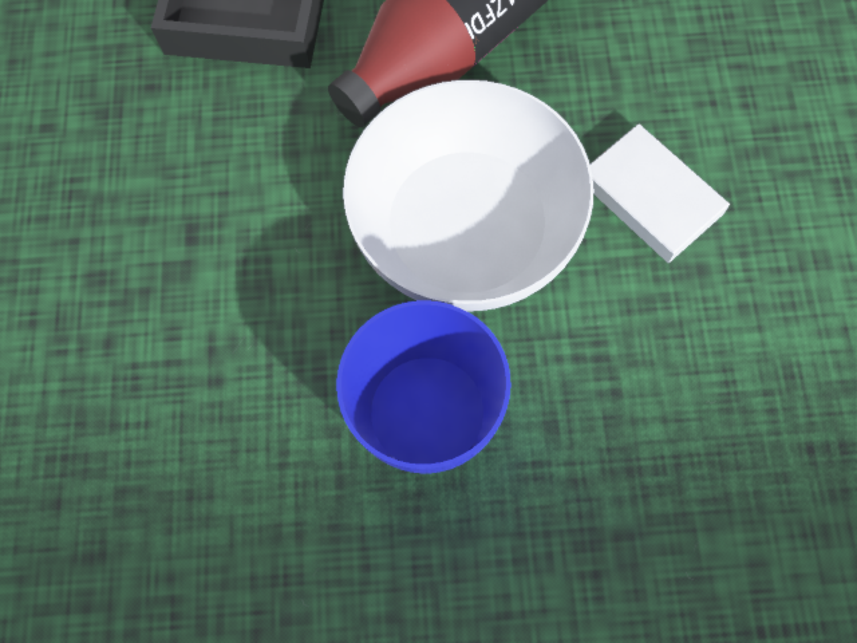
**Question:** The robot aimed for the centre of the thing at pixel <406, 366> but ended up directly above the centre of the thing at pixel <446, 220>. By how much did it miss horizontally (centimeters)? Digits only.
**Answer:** 11.6

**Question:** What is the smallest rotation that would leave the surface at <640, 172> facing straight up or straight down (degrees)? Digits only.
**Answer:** 0

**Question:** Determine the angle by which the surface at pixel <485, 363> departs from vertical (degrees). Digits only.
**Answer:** 9

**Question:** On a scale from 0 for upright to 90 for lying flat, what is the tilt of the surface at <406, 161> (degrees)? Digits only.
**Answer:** 46

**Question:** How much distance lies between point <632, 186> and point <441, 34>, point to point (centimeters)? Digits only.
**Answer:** 13.7

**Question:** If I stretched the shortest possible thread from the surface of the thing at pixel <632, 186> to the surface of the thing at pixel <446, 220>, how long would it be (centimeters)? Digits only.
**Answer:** 1.1

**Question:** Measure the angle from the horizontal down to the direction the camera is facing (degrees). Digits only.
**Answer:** 71

